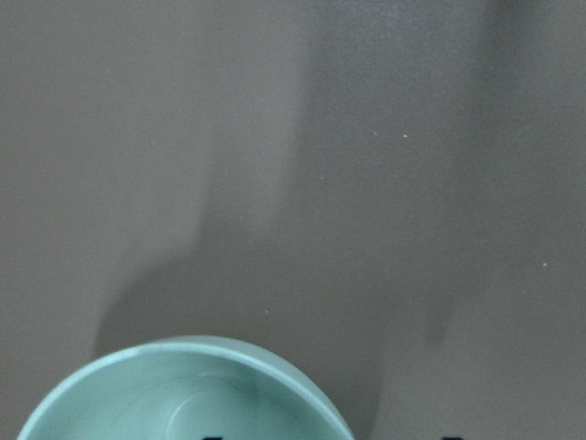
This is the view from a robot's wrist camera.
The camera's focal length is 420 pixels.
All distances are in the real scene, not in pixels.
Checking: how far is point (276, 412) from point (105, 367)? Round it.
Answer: Roughly 8 centimeters
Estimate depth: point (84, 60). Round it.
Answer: Roughly 20 centimeters
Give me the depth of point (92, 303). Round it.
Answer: Roughly 20 centimeters
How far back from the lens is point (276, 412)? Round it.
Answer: Roughly 19 centimeters
